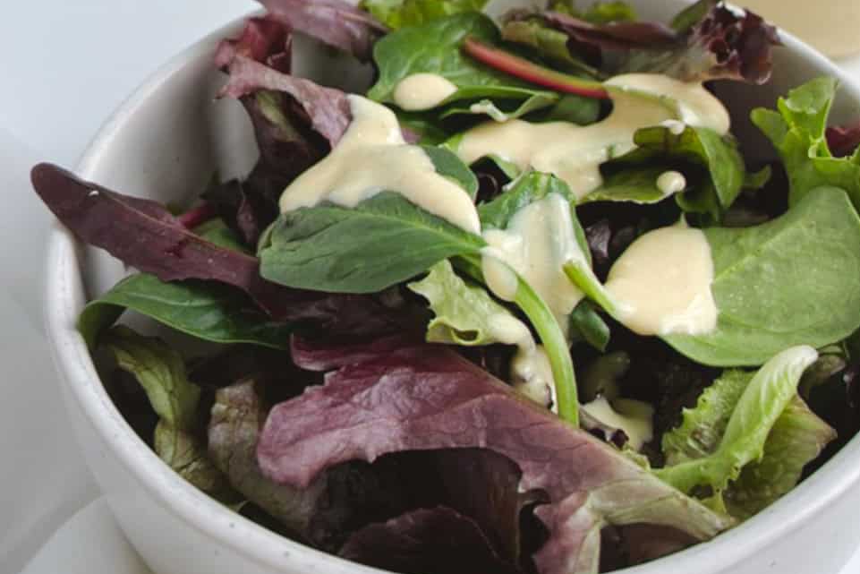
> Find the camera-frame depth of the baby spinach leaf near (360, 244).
Roughly 14.8 inches from the viewpoint.
